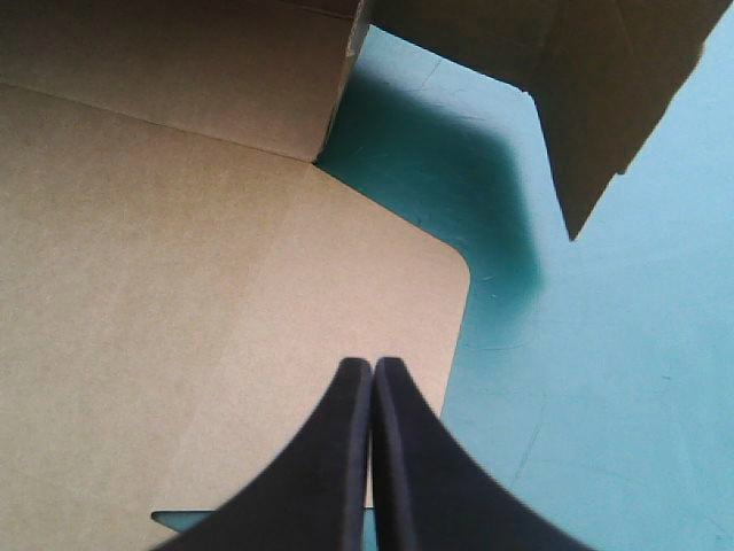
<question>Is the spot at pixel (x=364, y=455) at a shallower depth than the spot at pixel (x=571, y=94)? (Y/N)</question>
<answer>Y</answer>
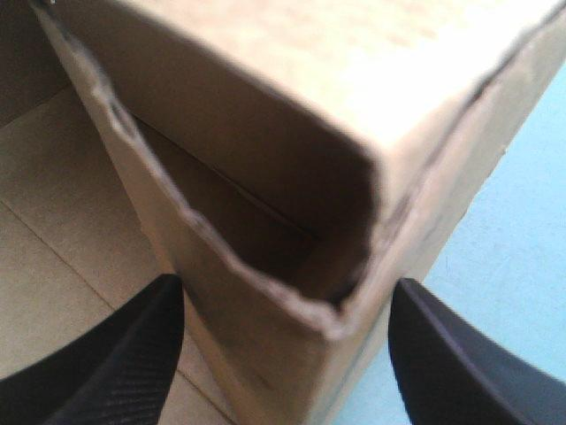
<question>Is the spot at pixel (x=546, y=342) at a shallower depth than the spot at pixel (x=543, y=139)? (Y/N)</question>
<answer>Y</answer>
